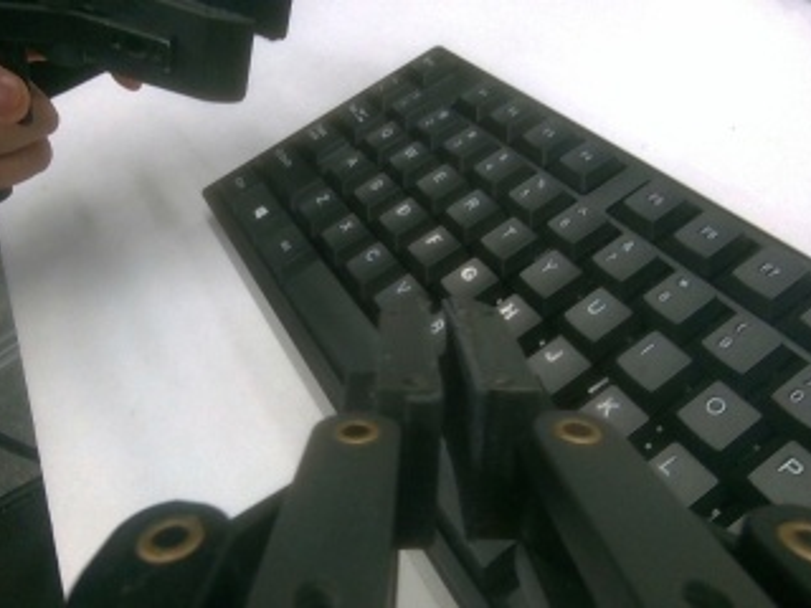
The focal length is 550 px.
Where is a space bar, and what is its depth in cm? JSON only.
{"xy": [333, 320], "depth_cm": 17.3}
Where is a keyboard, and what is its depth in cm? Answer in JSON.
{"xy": [442, 193], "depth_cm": 18.9}
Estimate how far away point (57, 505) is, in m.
0.178
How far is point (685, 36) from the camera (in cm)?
24.3
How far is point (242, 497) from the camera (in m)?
0.164
